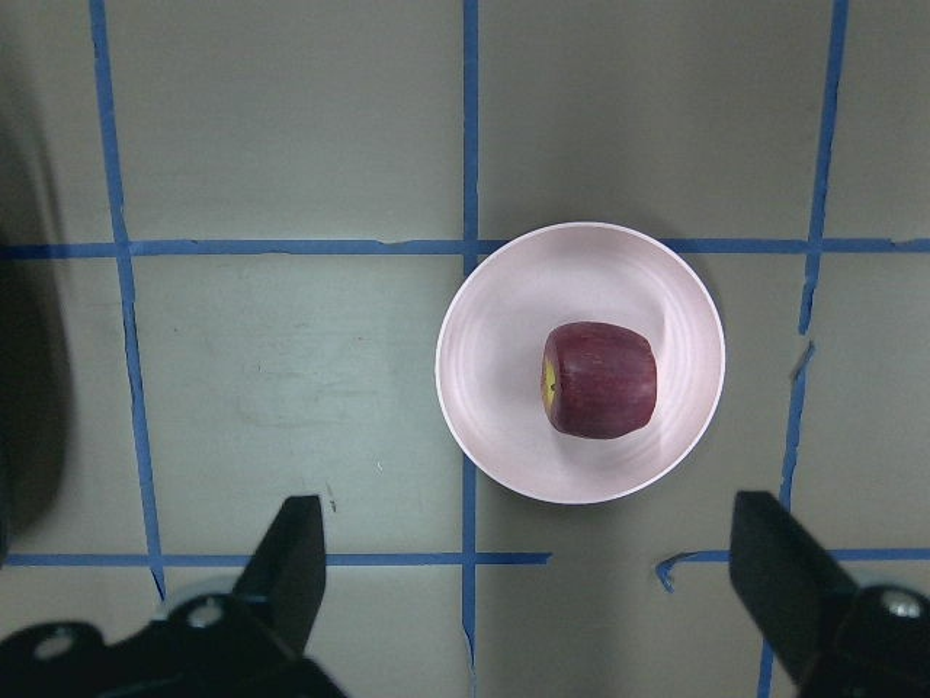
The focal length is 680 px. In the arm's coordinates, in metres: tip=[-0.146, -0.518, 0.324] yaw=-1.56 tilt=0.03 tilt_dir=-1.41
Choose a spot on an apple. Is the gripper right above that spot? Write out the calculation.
Apple: at (599, 364)
Going straight down, the gripper lands at: (488, 310)
Error right in the image ≈ 0.064 m
Error up in the image ≈ -0.024 m
Image right, in the arm's axes = (cos(yaw), sin(yaw)) = (cos(-1.56), sin(-1.56)) = (0.011, -1.000)
Image up, in the arm's axes = (-sin(yaw), cos(yaw)) = (1.000, 0.011)
Move = error right * image right + error up * image up = 0.064 * (0.011, -1.000) + (-0.024) * (1.000, 0.011) = (-0.023, -0.064) m
Target = tip + move = (-0.146, -0.518) + (-0.023, -0.064) = (-0.169, -0.582) m
Length of the move = sqrt((-0.023)^2 + (-0.064)^2) = 0.068 m
Lined up (within 0.02 m)? 0.068 >= 0.02, so no
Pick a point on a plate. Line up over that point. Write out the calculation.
Plate: at (570, 272)
Going straight down, the gripper lands at: (488, 310)
Error right in the image ≈ 0.056 m
Error up in the image ≈ 0.025 m
Image right, in the arm's axes = (cos(yaw), sin(yaw)) = (cos(-1.56), sin(-1.56)) = (0.011, -1.000)
Image up, in the arm's axes = (-sin(yaw), cos(yaw)) = (1.000, 0.011)
Move = error right * image right + error up * image up = 0.056 * (0.011, -1.000) + 0.025 * (1.000, 0.011) = (0.026, -0.056) m
Target = tip + move = (-0.146, -0.518) + (0.026, -0.056) = (-0.120, -0.574) m
Length of the move = sqrt(0.026^2 + (-0.056)^2) = 0.062 m
Already lined up (within 0.02 m)? 0.062 >= 0.02, so no
